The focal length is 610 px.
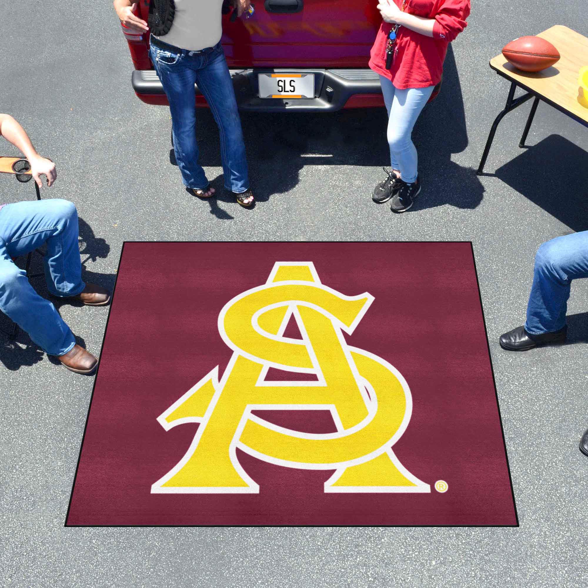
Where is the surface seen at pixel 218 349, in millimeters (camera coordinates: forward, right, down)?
(3369, -418, 307)

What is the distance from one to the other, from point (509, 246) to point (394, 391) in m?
1.33

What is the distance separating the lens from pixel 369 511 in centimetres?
283

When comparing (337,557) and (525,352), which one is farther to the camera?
(525,352)

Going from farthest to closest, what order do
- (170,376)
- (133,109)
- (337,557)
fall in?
(133,109), (170,376), (337,557)

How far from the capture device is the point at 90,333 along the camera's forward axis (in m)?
3.50

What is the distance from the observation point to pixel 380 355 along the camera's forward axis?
10.9 feet

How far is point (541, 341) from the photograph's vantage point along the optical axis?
3359mm

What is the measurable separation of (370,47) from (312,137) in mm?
860

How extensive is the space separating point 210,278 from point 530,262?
77.8 inches

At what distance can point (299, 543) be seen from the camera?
277cm

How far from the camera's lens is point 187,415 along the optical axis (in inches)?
123

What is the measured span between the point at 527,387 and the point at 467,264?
2.83 feet

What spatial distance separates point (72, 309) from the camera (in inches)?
142

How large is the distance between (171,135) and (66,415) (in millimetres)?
2303

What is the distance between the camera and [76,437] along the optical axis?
312 centimetres

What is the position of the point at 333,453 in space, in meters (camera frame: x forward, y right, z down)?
(3.00, 0.19, 0.79)

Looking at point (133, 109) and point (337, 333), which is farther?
point (133, 109)

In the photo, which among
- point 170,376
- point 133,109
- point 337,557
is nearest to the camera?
point 337,557

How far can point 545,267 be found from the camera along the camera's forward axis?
10.0 ft

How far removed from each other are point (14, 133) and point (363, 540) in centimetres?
271

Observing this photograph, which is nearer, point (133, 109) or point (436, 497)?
point (436, 497)

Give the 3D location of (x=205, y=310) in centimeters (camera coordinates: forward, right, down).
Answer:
(353, -52, 10)
